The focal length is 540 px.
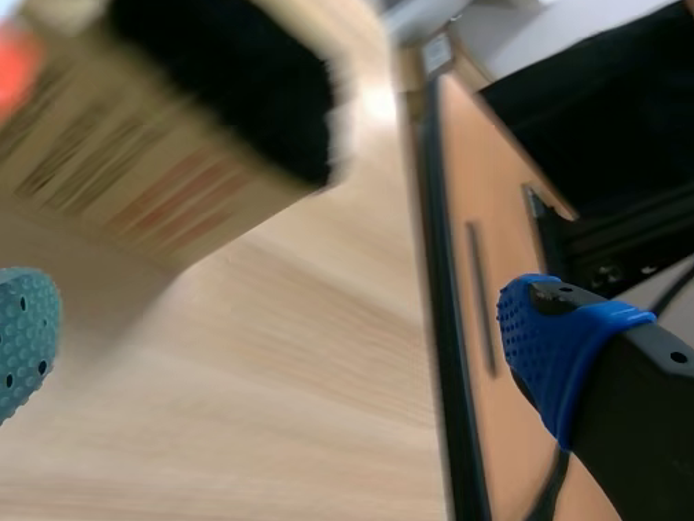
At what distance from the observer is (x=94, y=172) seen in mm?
201

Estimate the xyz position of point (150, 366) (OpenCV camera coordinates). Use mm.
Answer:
(-93, 50, 249)

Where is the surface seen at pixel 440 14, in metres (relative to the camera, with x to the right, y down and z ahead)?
(0.395, -1.044, 2.314)

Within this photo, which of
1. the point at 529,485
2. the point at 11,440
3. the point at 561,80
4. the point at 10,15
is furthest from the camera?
the point at 561,80

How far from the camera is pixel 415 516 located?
360 mm

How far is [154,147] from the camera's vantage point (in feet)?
0.62

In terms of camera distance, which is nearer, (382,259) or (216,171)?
(216,171)

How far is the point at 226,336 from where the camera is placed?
0.29m

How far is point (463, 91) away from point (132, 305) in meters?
0.67

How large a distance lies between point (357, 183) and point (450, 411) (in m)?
0.21

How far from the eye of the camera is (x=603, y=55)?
104.2cm

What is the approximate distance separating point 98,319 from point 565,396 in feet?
0.69

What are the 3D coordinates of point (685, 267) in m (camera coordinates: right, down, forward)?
(0.555, 0.012, 0.894)

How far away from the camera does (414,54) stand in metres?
2.04

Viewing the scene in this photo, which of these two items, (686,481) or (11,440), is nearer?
(686,481)

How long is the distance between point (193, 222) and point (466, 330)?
0.35 m

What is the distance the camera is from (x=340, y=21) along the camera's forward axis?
54.7 cm

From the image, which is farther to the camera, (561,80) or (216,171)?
(561,80)

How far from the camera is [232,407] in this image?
0.28 meters

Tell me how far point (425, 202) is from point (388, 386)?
24.6 centimetres

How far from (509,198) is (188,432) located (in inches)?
24.62

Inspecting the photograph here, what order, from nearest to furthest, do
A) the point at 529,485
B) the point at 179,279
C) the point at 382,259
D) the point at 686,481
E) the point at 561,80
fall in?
1. the point at 686,481
2. the point at 179,279
3. the point at 382,259
4. the point at 529,485
5. the point at 561,80

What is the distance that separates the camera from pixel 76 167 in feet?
0.65
